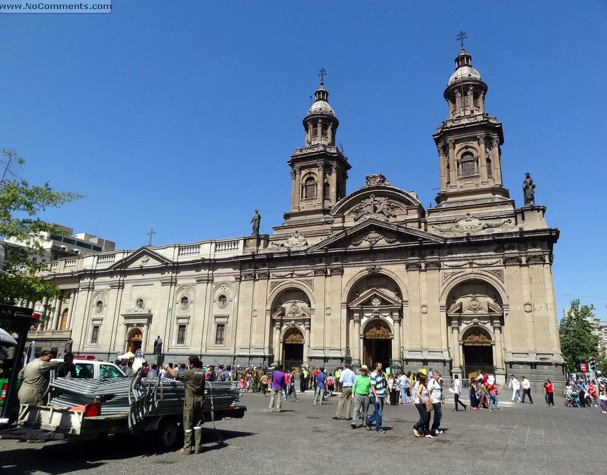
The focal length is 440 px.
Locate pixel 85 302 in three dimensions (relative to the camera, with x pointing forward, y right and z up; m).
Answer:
(45.82, -22.88, -6.83)

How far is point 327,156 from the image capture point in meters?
44.6

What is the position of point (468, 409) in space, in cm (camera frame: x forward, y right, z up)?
(2045, 774, -804)

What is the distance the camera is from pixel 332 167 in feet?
147

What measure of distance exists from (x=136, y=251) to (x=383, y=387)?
36.1m

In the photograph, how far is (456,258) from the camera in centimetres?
3258

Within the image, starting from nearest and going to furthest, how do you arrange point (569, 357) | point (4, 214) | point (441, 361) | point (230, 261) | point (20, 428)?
point (20, 428) → point (4, 214) → point (441, 361) → point (230, 261) → point (569, 357)

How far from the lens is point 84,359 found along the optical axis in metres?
13.7

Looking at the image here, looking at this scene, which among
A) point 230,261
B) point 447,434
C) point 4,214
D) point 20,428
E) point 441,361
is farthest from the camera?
point 230,261

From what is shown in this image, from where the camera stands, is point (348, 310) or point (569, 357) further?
point (569, 357)

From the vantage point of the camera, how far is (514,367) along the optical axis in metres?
28.7

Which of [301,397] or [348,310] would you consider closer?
[301,397]

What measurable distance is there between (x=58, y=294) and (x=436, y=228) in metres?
29.6

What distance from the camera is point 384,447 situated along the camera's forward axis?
10350mm

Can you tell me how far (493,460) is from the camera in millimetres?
9032

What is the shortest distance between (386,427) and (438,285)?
20.5 m

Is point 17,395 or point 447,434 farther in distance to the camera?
point 447,434

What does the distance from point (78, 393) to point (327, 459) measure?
5.46 metres

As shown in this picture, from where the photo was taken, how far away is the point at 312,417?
16.1 meters

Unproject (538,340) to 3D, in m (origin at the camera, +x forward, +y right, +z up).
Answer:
(28.74, 15.47, -6.75)

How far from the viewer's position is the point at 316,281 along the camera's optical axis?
36.9m

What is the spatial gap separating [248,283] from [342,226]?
9.95 m

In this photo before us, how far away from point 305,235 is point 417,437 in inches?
1128
